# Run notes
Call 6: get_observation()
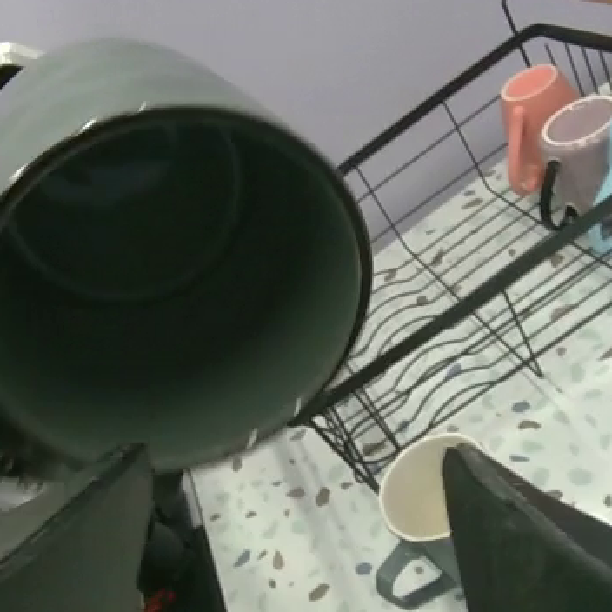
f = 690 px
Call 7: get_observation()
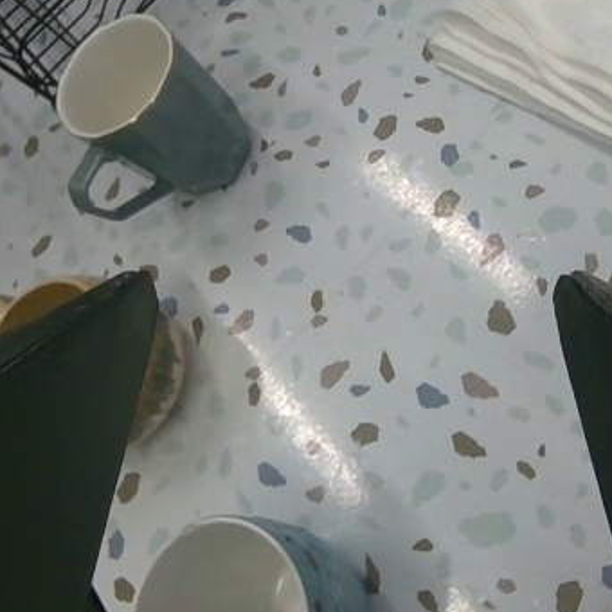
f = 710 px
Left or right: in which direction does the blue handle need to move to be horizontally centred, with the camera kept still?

right

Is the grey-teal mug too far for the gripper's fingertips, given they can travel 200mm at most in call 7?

yes

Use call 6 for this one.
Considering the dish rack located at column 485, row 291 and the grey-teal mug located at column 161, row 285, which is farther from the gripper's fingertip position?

the dish rack

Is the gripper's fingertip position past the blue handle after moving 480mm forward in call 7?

yes

